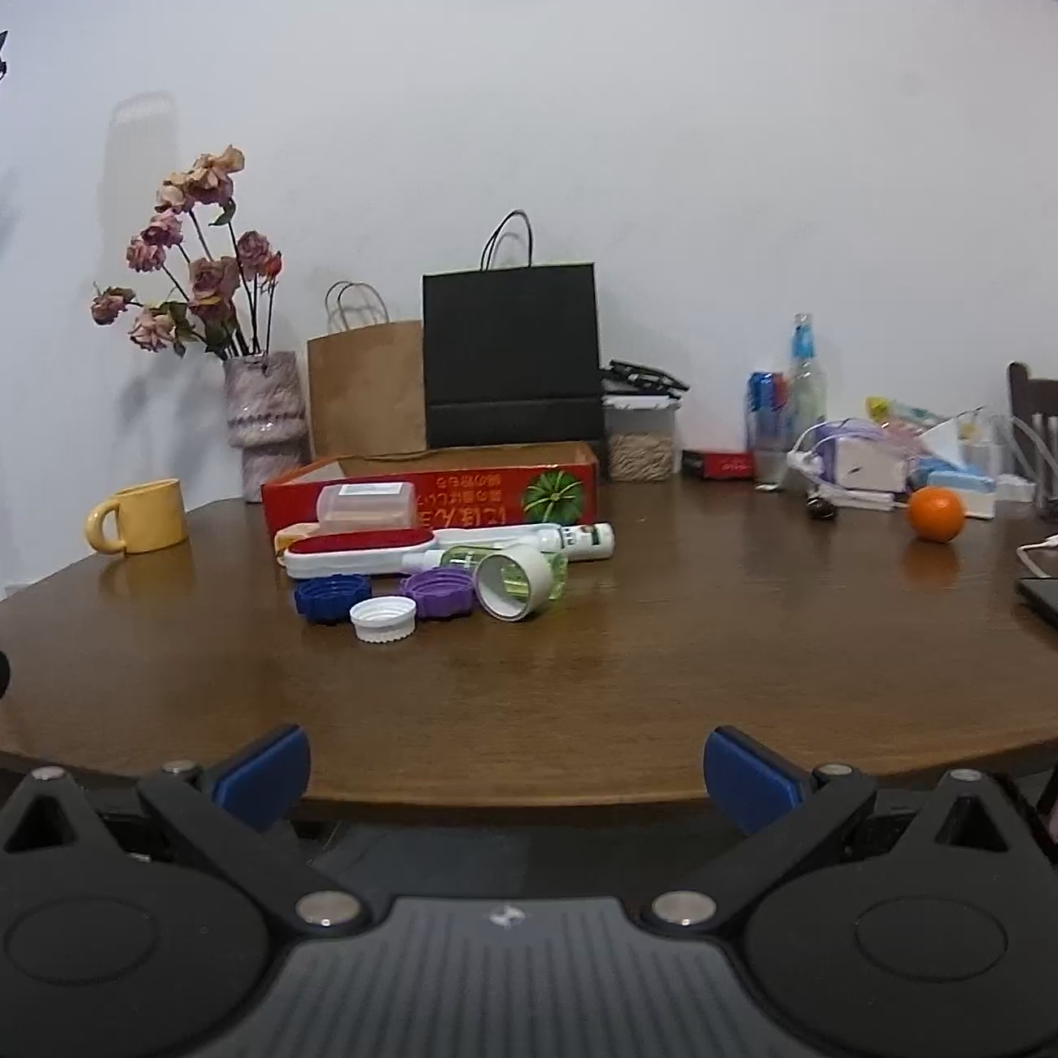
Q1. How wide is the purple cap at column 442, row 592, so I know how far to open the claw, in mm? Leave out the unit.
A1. 40

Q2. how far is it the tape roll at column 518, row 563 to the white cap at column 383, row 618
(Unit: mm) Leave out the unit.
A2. 88

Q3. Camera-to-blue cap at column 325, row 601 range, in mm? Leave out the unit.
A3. 387

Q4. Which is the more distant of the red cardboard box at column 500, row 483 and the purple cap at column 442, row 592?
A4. red cardboard box

